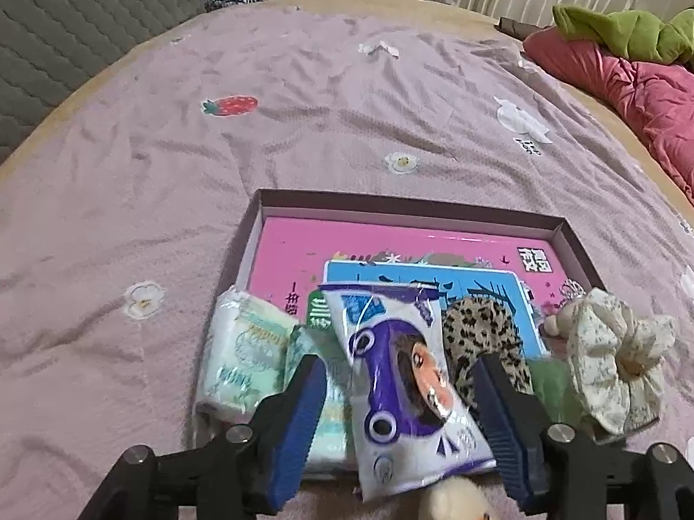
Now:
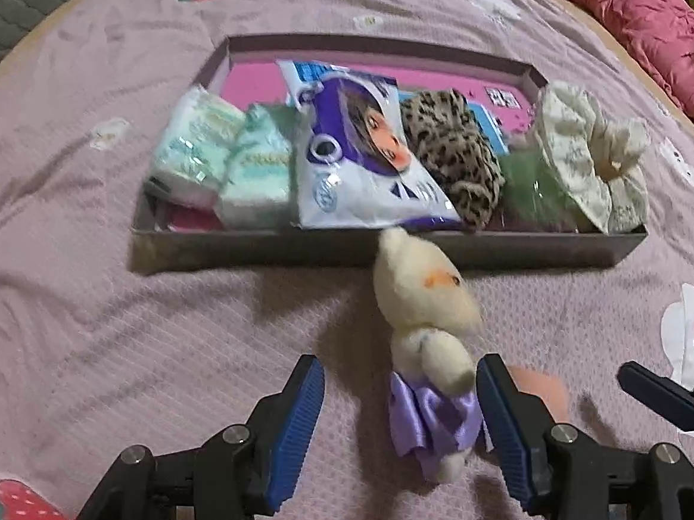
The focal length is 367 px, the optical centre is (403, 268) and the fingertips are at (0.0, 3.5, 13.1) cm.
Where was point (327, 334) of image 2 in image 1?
out of view
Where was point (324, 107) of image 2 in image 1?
[377, 368]
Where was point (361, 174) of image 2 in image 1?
[413, 445]
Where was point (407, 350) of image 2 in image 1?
out of view
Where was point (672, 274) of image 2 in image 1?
[680, 432]
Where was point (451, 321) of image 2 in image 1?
out of view
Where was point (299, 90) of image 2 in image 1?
[350, 336]
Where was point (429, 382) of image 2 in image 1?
out of view
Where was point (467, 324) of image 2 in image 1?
out of view
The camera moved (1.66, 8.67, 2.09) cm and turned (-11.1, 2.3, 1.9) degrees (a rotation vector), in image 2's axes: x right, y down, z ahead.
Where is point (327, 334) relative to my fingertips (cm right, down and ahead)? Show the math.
In image 1: out of view, so can't triangulate
Depth by eye ≈ 17.0 cm
Right of the camera ≈ -3.6 cm
Down from the camera ≈ 3.2 cm
From the fingertips = (right, down, depth) − fingertips = (-3.6, 3.2, 17.0) − (0.0, 3.5, 13.1) = (-3.6, -0.3, 3.9) cm
Between the fingers? no
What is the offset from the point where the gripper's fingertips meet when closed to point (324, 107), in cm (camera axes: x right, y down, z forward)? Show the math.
In image 1: (377, 368)
Lens distortion: too large to triangulate
Depth by eye ≈ 14.8 cm
Right of the camera ≈ -3.5 cm
Down from the camera ≈ -7.1 cm
From the fingertips = (right, down, depth) − fingertips = (-3.5, -7.1, 14.8) − (0.0, 3.5, 13.1) = (-3.5, -10.6, 1.7) cm
Between the fingers? no
